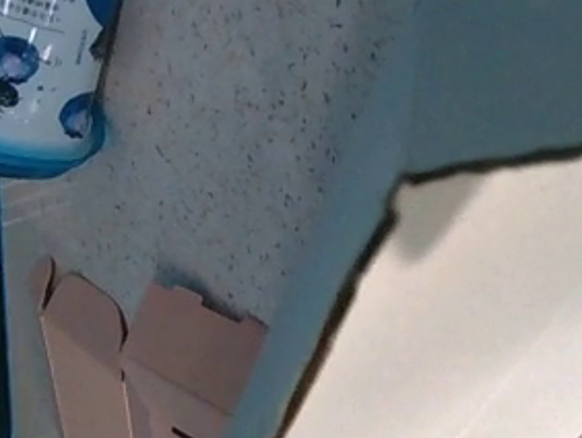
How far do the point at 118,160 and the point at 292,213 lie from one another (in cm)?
13.5

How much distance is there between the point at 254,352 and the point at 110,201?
13.6 cm

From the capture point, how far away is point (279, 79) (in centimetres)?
29.2

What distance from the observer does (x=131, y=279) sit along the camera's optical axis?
0.436 meters

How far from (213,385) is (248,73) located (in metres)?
0.133

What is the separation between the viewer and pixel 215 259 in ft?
1.185

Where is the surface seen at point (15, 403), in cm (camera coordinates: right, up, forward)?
(-24.3, -16.3, 70.0)

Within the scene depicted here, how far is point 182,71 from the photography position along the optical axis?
340 mm

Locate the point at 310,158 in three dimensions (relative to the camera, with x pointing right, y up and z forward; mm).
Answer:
(7, 21, 291)

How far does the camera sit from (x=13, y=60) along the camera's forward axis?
0.336m

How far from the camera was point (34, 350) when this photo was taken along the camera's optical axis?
1.996 ft

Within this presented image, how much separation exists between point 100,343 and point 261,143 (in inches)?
8.12

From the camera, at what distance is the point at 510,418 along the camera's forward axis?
17.7 centimetres

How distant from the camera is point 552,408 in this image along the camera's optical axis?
0.190 meters

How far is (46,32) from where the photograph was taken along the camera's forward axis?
1.088 feet

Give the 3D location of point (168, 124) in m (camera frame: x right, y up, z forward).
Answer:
(-0.054, 0.040, 0.361)
